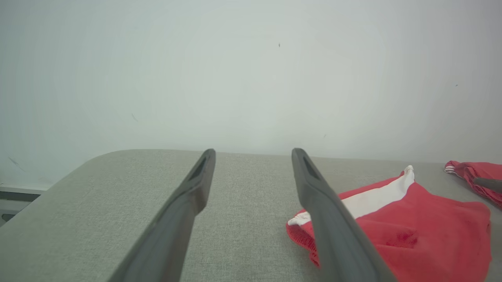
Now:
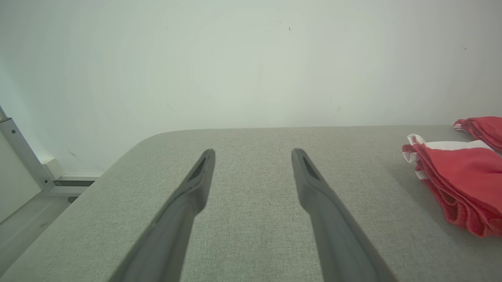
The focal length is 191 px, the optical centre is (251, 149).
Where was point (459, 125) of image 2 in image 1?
[451, 167]
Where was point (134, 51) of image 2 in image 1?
[94, 50]
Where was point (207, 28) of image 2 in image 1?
[184, 32]
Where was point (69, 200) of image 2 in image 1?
[3, 218]
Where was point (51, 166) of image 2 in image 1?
out of view
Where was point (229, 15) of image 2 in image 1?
[211, 20]
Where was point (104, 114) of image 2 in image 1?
[53, 119]
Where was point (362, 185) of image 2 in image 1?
hidden
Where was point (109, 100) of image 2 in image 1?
[60, 104]
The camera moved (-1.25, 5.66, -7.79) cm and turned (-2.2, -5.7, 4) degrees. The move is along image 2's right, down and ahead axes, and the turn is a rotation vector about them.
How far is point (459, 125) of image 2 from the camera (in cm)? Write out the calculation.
Match in image 1: (451, 167)
Lens distortion: too large to triangulate
Depth ≈ 47.9 cm
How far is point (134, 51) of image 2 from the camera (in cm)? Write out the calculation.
Match in image 1: (94, 50)
Lens distortion: too large to triangulate
Depth ≈ 59.6 cm
